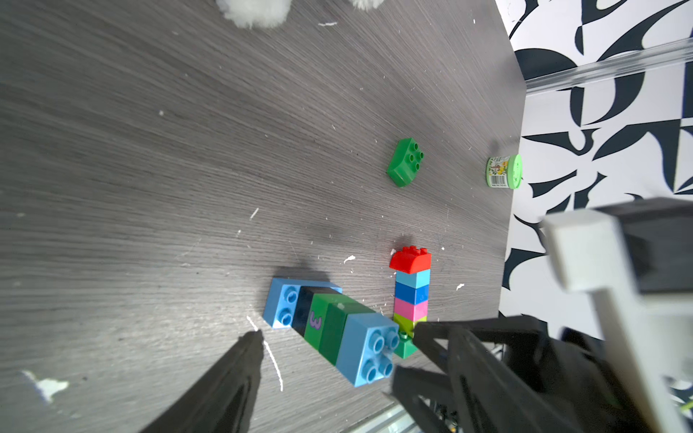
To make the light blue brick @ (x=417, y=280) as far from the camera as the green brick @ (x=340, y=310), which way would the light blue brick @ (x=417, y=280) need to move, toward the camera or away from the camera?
Toward the camera
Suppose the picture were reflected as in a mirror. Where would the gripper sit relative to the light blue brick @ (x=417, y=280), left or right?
Right
